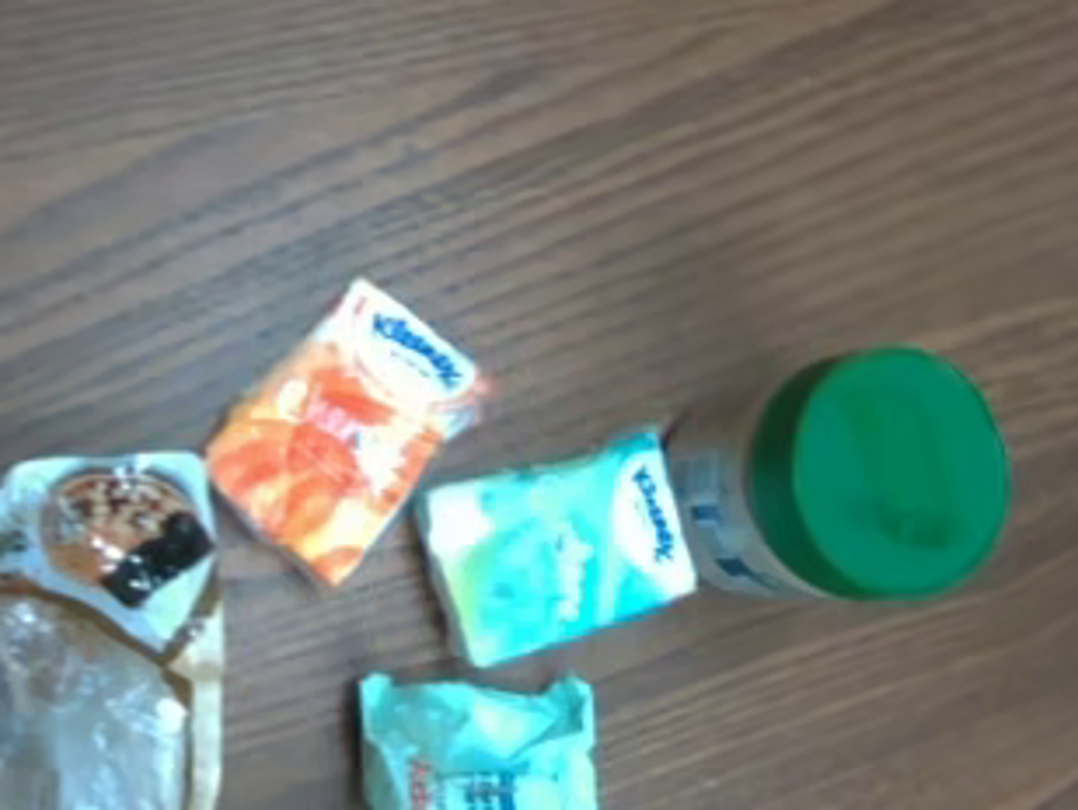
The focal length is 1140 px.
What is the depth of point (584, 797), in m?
0.33
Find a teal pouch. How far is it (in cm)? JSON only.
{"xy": [556, 535], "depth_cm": 32.1}
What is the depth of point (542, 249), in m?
0.36
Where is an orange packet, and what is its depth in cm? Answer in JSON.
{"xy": [329, 438], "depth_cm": 30.8}
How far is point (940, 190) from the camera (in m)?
0.40
